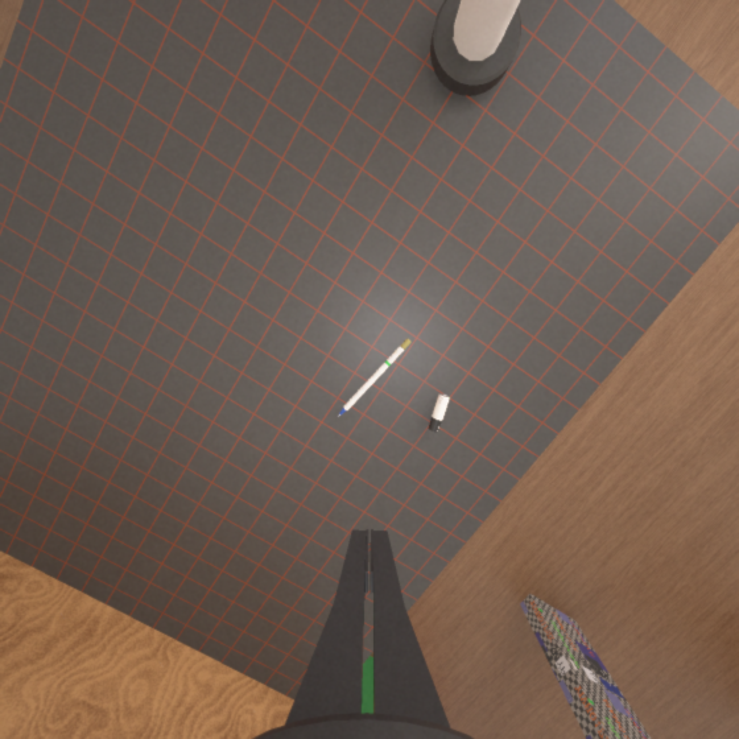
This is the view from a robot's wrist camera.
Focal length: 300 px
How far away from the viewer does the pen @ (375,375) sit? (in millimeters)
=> 396 millimeters
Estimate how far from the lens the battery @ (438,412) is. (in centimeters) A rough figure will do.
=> 40 centimeters
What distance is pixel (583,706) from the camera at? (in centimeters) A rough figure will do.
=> 102 centimeters
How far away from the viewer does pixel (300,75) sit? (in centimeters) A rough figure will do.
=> 34 centimeters
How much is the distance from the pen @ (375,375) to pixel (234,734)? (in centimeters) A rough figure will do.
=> 57 centimeters
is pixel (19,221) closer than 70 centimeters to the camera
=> yes
